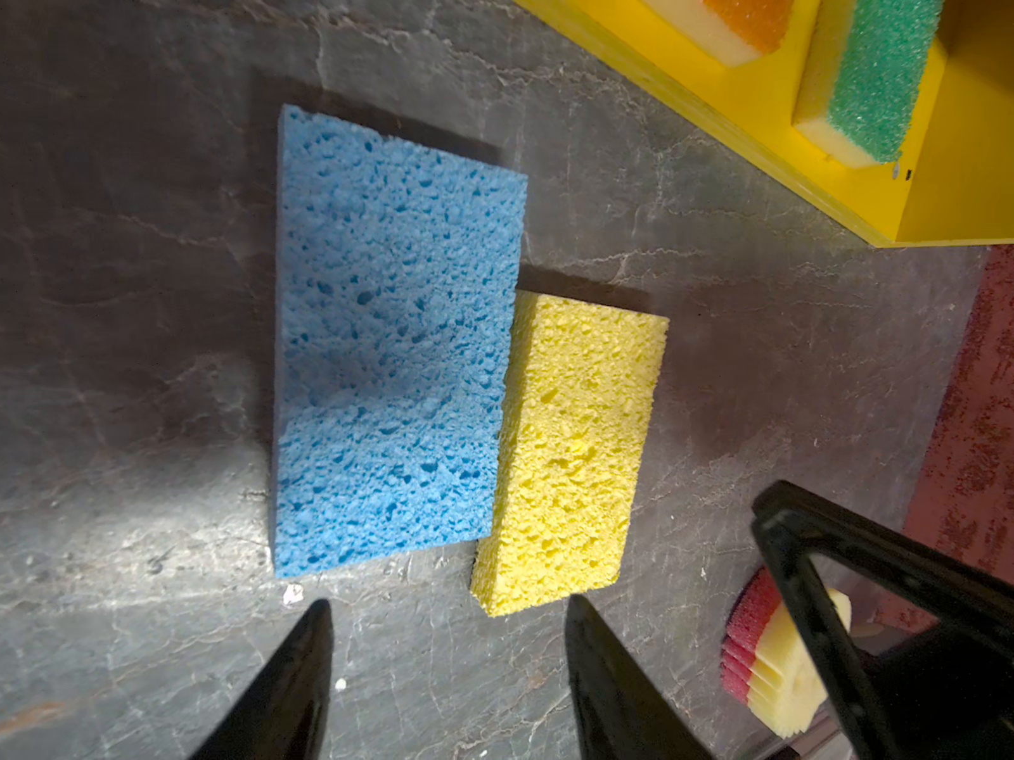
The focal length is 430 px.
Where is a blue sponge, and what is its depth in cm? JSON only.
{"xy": [397, 217], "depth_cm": 12.2}
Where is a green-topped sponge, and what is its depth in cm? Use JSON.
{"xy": [866, 64], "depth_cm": 19.6}
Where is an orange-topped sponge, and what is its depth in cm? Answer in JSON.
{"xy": [739, 30], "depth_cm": 15.4}
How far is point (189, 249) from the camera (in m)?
0.112
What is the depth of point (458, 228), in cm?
13.2
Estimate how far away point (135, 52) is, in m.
0.100
